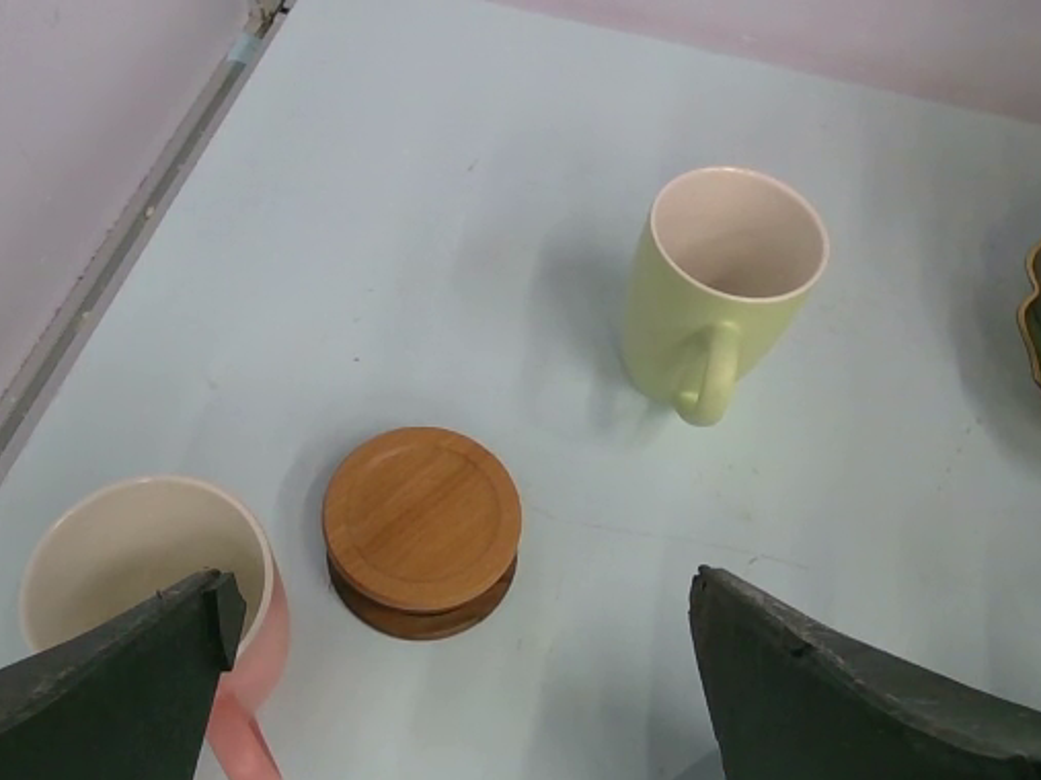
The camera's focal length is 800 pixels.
A grasp on the yellow-green mug at (731, 257) requires a jaw opening of about 74 mm.
Measured end to end, the yellow-green mug at (731, 257) is approximately 116 mm.
Taking depth into account, the pink mug at (134, 538) and the yellow-green mug at (731, 257) are 307 mm apart.
The range from the camera to the yellow-green mug at (731, 257) is 398 mm.
The pink mug at (134, 538) sits 297 mm from the camera.
